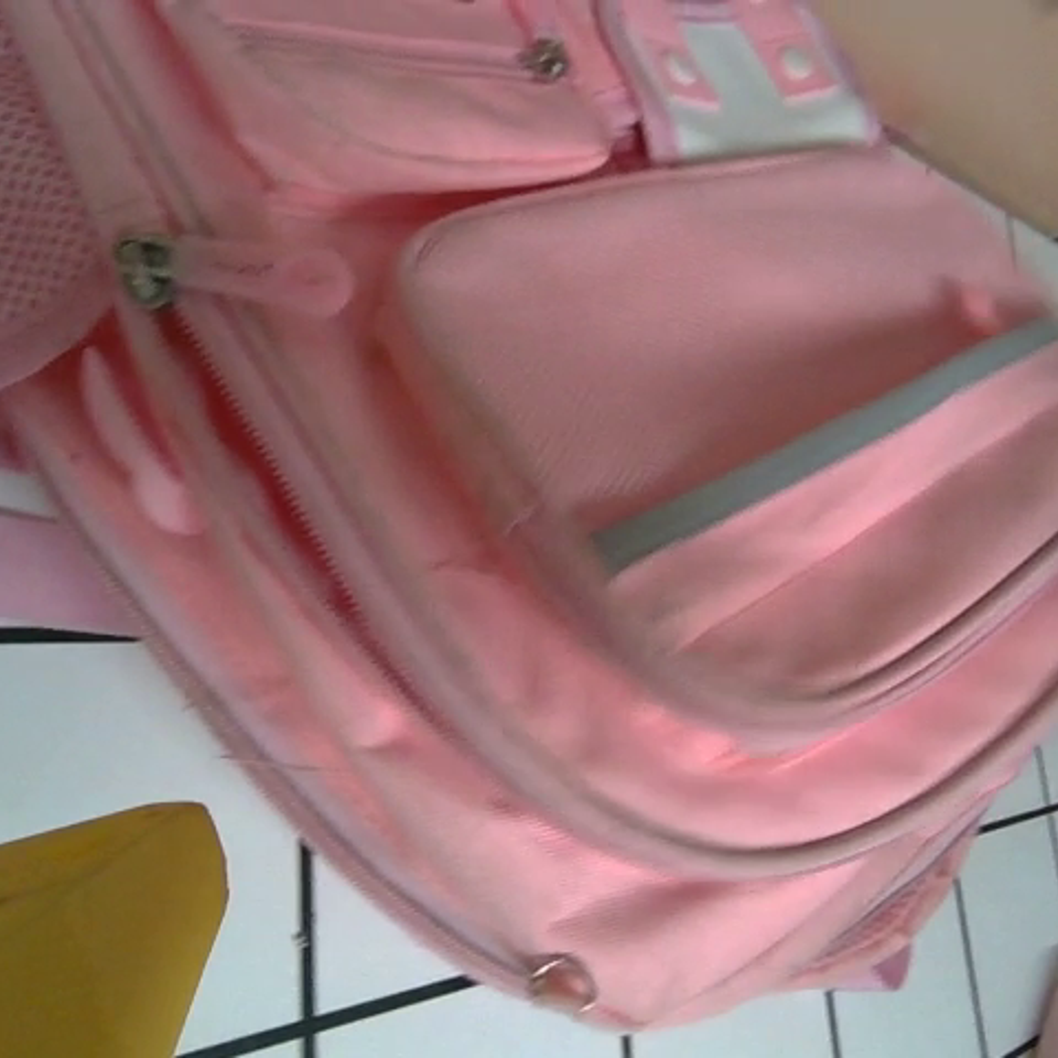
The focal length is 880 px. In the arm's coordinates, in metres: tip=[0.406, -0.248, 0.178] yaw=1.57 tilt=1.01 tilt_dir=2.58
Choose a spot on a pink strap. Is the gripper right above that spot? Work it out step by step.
Pink strap: at (9, 567)
Spot straight below the gripper: (208, 842)
Error right in the image ≈ -0.053 m
Error up in the image ≈ 0.059 m
Image right, in the arm's axes = (cos(yaw), sin(yaw)) = (cos(1.57), sin(1.57)) = (0.001, 1.000)
Image up, in the arm's axes = (-sin(yaw), cos(yaw)) = (-1.000, 0.001)
Move = error right · image right + error up · image up = -0.053 · (0.001, 1.000) + 0.059 · (-1.000, 0.001) = (-0.059, -0.053) m
Goal = tip + move = (0.406, -0.248) + (-0.059, -0.053) = (0.347, -0.301) m
Length of the move = √((-0.059)² + (-0.053)²) = 0.079 m
Lined up (within 0.02 m)? 0.079 ≥ 0.02, so no
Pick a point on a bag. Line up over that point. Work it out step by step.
Bag: at (602, 479)
Spot straight below the gripper: (208, 842)
Error right in the image ≈ 0.038 m
Error up in the image ≈ 0.073 m
Image right, in the arm's axes = (cos(yaw), sin(yaw)) = (cos(1.57), sin(1.57)) = (0.001, 1.000)
Image up, in the arm's axes = (-sin(yaw), cos(yaw)) = (-1.000, 0.001)
Move = error right · image right + error up · image up = 0.038 · (0.001, 1.000) + 0.073 · (-1.000, 0.001) = (-0.073, 0.038) m
Goal = tip + move = (0.406, -0.248) + (-0.073, 0.038) = (0.333, -0.210) m
Length of the move = √((-0.073)² + 0.038²) = 0.082 m
Already lined up (within 0.02 m)? 0.082 ≥ 0.02, so no
